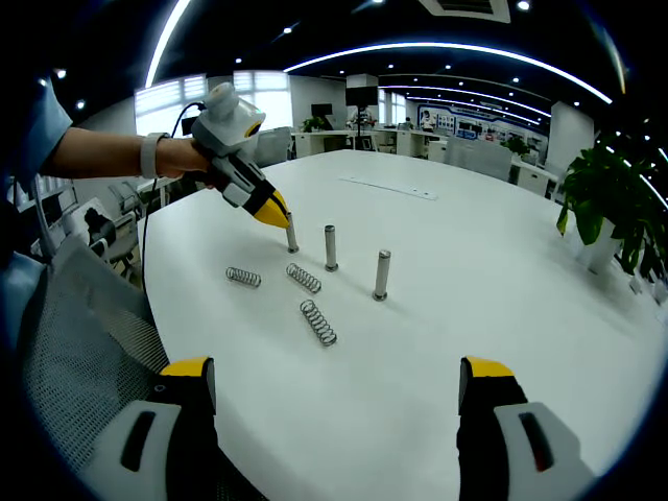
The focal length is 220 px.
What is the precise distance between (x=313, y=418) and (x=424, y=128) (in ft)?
23.743

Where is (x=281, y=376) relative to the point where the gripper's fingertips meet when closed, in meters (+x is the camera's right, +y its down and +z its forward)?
(-0.053, 0.040, 0.041)

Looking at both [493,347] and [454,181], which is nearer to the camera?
[493,347]

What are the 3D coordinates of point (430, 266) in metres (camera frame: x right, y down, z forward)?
(0.126, 0.012, 0.284)

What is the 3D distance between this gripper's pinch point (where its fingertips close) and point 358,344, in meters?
0.072

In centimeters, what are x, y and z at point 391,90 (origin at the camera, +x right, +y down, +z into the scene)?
(175.0, -550.7, 551.6)

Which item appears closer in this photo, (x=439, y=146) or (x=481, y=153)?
(x=481, y=153)

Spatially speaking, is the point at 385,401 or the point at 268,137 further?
the point at 268,137

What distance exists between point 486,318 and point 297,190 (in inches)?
20.68

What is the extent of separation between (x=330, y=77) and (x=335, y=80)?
349mm

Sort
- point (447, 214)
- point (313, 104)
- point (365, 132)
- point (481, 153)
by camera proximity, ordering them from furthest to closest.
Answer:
point (313, 104), point (365, 132), point (481, 153), point (447, 214)

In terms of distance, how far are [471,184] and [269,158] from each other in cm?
234.6

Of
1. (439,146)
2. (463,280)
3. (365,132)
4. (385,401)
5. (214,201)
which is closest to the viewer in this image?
(385,401)

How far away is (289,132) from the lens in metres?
2.422

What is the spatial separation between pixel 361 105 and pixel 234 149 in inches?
143.83

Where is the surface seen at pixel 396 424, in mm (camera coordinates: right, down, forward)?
(44, 125, 128)

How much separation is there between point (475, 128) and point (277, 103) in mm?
5693

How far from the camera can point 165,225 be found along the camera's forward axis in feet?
1.488

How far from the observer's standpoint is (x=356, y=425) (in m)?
0.130

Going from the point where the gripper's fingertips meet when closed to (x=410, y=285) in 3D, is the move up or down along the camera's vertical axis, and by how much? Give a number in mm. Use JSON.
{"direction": "up", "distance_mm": 29}

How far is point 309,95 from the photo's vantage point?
15.240 feet

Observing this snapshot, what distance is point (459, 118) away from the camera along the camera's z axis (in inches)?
201.93

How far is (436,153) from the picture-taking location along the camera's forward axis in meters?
2.301

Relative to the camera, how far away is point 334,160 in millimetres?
934

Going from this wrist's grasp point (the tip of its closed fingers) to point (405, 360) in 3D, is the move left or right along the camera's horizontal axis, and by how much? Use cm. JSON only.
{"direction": "right", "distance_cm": 5.6}

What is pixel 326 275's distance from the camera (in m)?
0.279

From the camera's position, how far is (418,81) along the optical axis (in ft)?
15.171
